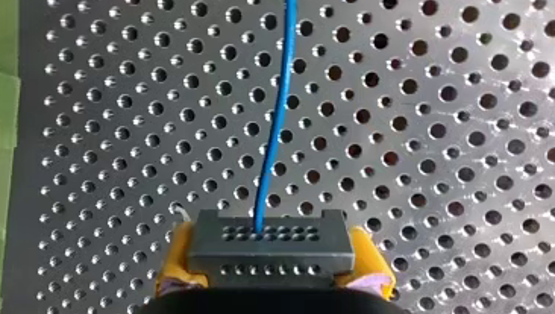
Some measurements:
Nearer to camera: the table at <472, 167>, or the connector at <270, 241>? the connector
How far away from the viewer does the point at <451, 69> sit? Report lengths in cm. around 24.3 cm
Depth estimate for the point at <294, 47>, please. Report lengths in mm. around 254 mm
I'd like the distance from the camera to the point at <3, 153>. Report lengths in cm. around 29.9 cm
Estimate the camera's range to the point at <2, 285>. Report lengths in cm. around 32.3 cm
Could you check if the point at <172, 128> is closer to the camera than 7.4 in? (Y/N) N
